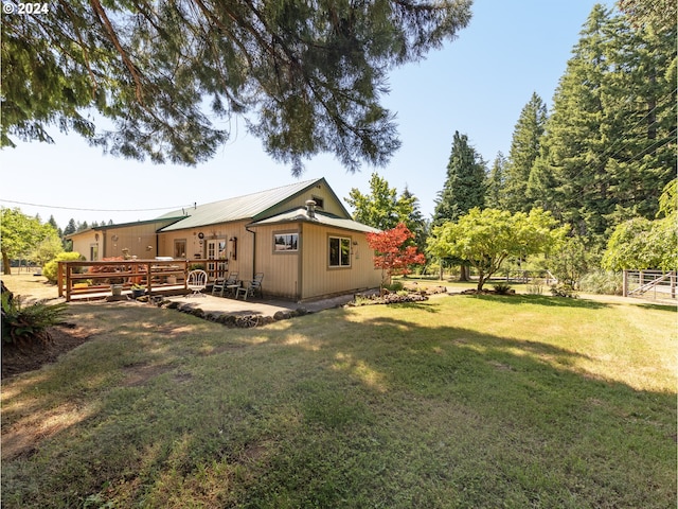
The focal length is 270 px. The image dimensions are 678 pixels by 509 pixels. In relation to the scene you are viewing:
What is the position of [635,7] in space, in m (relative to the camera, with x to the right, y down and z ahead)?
(5.85, -4.87, 5.30)

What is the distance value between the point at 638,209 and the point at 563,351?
71.4 ft

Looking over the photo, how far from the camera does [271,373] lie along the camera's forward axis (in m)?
3.50

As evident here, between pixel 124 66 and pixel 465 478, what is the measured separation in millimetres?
7779

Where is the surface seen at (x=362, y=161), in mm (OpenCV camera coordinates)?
(451, -1752, 5070)

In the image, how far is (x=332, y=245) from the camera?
10531mm

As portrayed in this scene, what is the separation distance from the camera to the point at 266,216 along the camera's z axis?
35.7 ft

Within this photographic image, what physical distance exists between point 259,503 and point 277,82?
523 centimetres

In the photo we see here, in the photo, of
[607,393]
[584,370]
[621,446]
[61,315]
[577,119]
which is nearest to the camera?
[621,446]

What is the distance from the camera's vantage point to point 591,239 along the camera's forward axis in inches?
795

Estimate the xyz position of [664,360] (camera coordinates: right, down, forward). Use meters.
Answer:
(5.21, 1.69, 4.29)

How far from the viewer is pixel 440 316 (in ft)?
23.5

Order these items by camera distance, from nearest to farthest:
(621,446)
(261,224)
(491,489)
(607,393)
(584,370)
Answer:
(491,489) → (621,446) → (607,393) → (584,370) → (261,224)

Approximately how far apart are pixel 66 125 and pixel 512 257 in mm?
14336

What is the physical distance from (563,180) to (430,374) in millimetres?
26829

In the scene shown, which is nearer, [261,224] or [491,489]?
[491,489]

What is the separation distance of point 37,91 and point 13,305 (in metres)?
3.64

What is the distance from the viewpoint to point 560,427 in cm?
253

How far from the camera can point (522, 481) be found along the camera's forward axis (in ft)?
6.19

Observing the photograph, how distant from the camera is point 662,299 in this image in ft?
36.7

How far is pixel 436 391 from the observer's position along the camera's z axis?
124 inches

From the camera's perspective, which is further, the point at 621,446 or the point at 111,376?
the point at 111,376

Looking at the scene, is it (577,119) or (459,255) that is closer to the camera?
(459,255)
